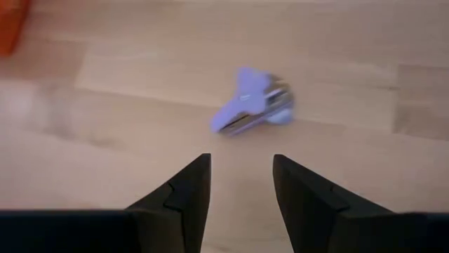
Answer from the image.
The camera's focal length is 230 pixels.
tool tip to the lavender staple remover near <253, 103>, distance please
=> It measures 4.9cm.
